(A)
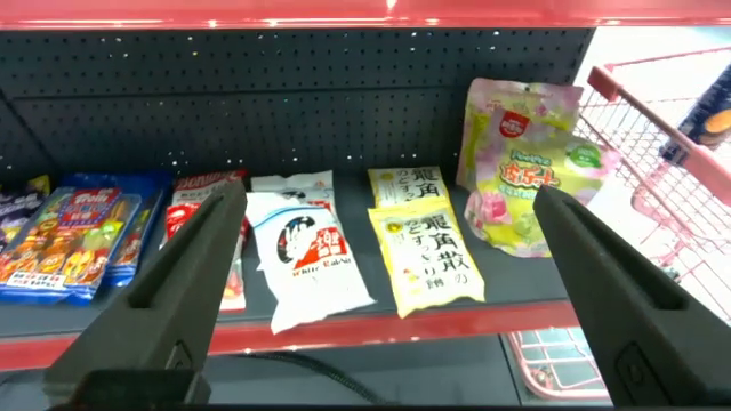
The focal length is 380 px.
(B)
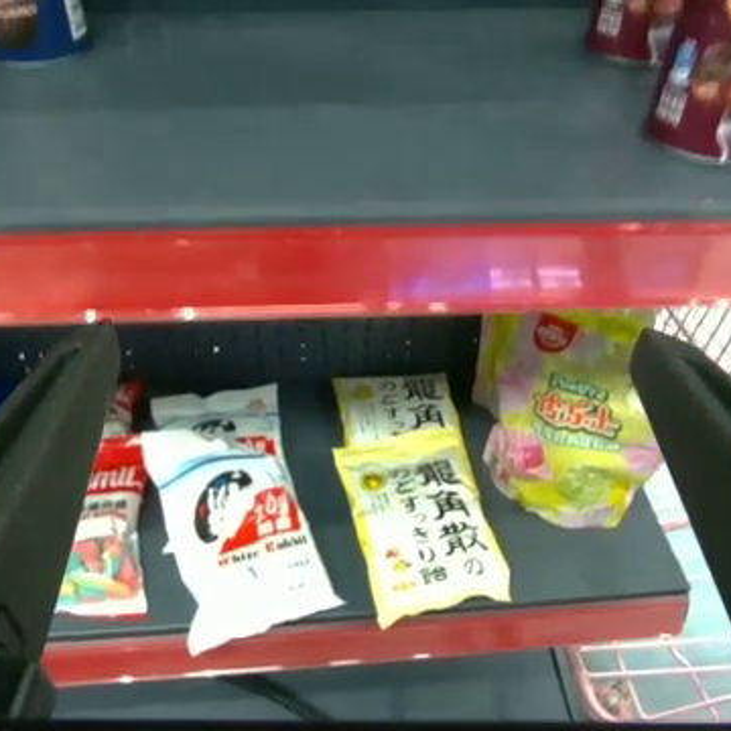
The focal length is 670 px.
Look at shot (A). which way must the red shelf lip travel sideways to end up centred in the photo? right
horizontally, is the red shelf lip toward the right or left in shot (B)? left
